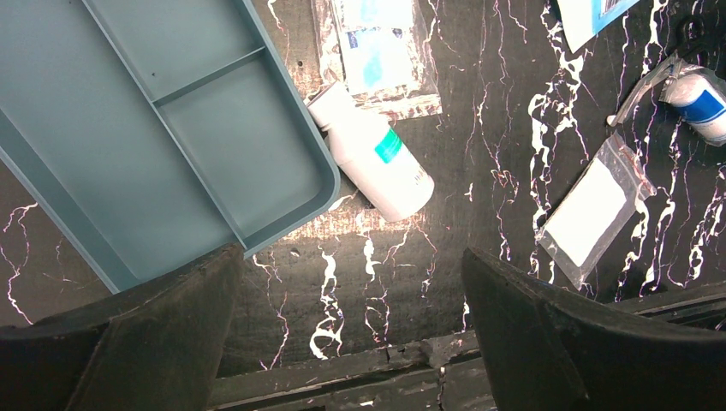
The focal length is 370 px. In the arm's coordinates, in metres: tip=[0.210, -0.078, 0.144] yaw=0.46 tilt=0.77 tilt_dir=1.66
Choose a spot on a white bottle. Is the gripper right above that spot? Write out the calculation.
White bottle: at (377, 153)
Going straight down, the gripper lands at: (294, 205)
Error right in the picture ≈ 0.046 m
Error up in the picture ≈ 0.037 m
Picture right, in the arm's axes = (cos(yaw), sin(yaw)) = (cos(0.46), sin(0.46)) = (0.896, 0.444)
Picture up, in the arm's axes = (-sin(yaw), cos(yaw)) = (-0.444, 0.896)
Move = error right × picture right + error up × picture up = 0.046 × (0.896, 0.444) + 0.037 × (-0.444, 0.896) = (0.025, 0.054) m
New position = tip + move = (0.210, -0.078) + (0.025, 0.054) = (0.235, -0.024) m
Distance to move = √(0.025² + 0.054²) = 0.060 m
Lined up (within 0.02 m)? 0.060 ≥ 0.02, so no
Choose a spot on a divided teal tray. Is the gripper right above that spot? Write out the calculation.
Divided teal tray: at (171, 146)
Going straight down, the gripper lands at: (294, 205)
Error right in the picture ≈ -0.078 m
Error up in the picture ≈ 0.041 m
Picture right, in the arm's axes = (cos(yaw), sin(yaw)) = (cos(0.46), sin(0.46)) = (0.896, 0.444)
Picture up, in the arm's axes = (-sin(yaw), cos(yaw)) = (-0.444, 0.896)
Move = error right × picture right + error up × picture up = -0.078 × (0.896, 0.444) + 0.041 × (-0.444, 0.896) = (-0.088, 0.002) m
New position = tip + move = (0.210, -0.078) + (-0.088, 0.002) = (0.122, -0.076) m
Distance to move = √((-0.088)² + 0.002²) = 0.088 m
Lined up (within 0.02 m)? 0.088 ≥ 0.02, so no
